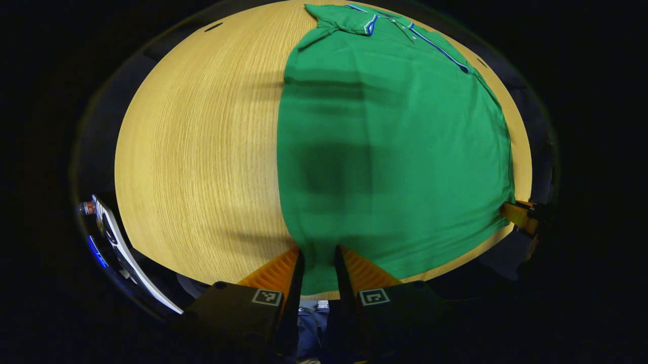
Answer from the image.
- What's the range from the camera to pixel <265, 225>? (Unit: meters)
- Pixel <265, 225> has a depth from the camera of 0.143 meters.
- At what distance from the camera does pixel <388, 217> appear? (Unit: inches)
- Along the camera's viewing axis, pixel <388, 217> is 5.8 inches out.
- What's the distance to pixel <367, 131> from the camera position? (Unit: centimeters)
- The z-distance from the camera to pixel <367, 131> is 13.3 centimeters.
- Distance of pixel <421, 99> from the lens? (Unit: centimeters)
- Relative to the camera, pixel <421, 99> sits at a depth of 13.1 centimeters.
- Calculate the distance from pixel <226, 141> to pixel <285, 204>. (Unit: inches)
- Going straight from pixel <226, 141> to pixel <285, 204> covers 3.5 inches.
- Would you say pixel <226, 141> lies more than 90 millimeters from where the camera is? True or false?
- True.
